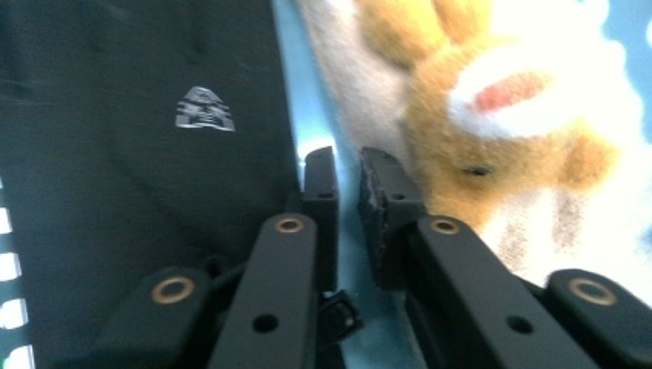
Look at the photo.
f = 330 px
Q: From where this photo was taken, how far away is the spot at pixel (114, 236)? No need to be exact.
A: Roughly 10 centimeters.
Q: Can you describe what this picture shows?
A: A dark two-jawed gripper reaches down over a light blue surface, with a black cloth bearing a small silvery logo on the left and a golden-orange and white plush toy on the right.
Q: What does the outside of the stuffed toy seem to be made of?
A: It seems to be made of soft, fuzzy plush fabric.
Q: Checking: how far is the black cloth @ (156, 154) from my camera right now? No need to be exact.
A: Roughly 10 centimeters.
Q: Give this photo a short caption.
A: Gripper between dark cloth and plush toy
